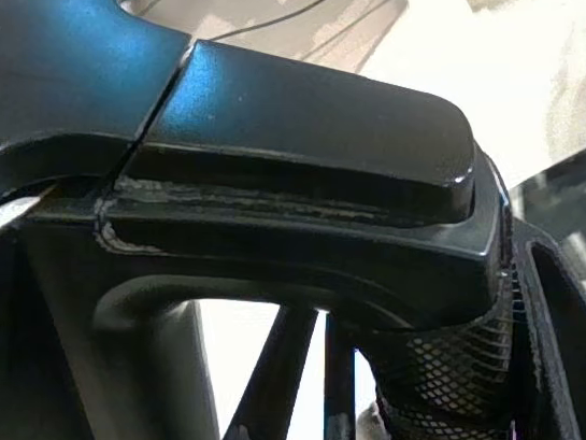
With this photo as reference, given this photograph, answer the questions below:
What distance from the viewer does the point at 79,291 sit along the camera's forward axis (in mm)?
83

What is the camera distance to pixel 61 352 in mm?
87

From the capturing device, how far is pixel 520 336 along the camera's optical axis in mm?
94

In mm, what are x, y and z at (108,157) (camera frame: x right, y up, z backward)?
(-20, 7, -82)

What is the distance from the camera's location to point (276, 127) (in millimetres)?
85

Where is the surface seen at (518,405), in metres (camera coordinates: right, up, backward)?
(0.032, -0.026, -0.093)

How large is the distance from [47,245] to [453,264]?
4.5cm

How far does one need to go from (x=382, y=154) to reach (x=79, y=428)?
0.054 m

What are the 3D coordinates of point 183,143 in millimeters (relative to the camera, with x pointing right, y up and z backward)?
(-12, 8, -80)

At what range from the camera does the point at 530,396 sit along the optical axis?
0.088 metres

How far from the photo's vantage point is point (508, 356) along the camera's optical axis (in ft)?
0.302

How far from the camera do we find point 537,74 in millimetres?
1608

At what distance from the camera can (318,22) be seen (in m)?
1.597

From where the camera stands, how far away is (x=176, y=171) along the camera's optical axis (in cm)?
8.1

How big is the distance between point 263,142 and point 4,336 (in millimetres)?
37
